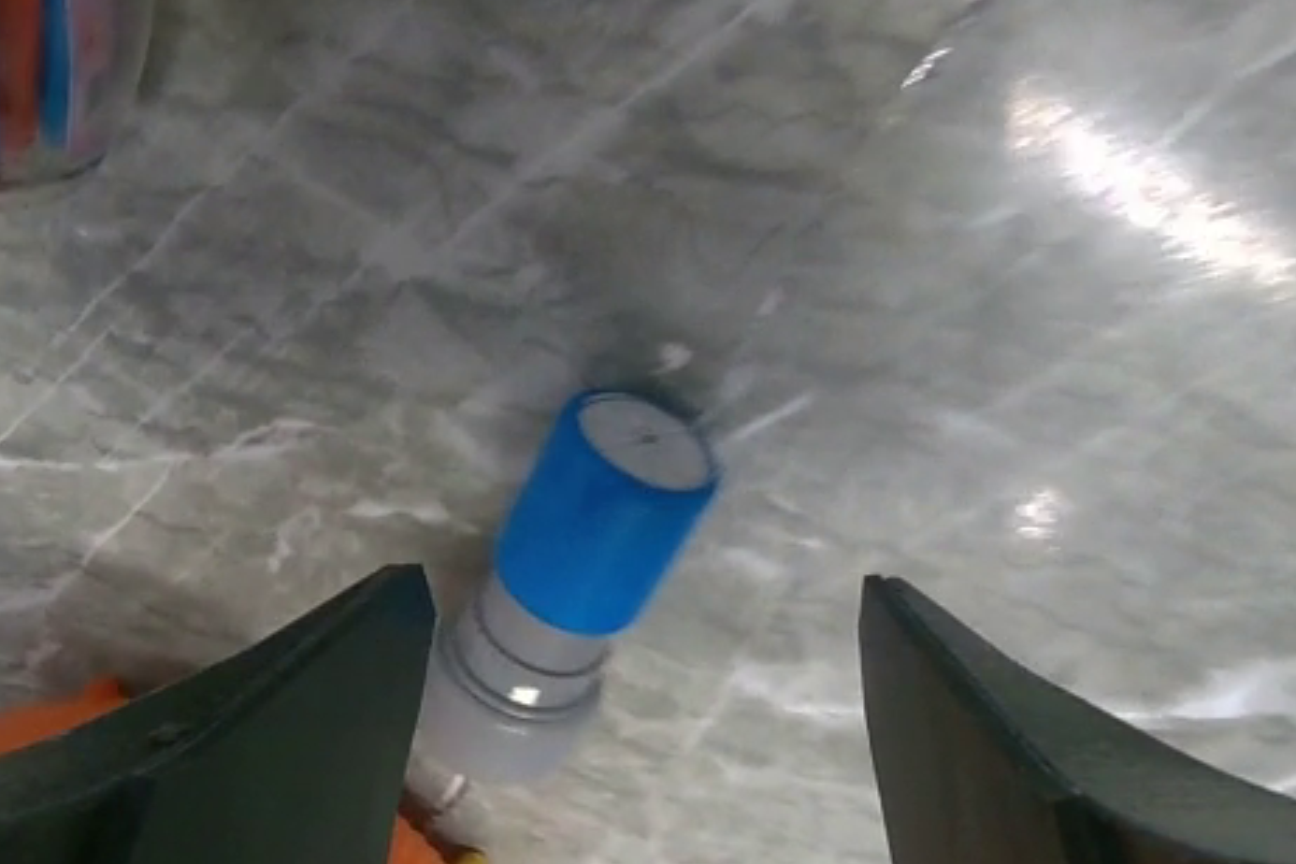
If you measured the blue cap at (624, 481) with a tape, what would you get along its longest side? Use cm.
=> 3.8 cm.
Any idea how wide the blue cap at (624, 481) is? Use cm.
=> 2.5 cm.
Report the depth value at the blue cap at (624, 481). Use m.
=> 0.160 m.
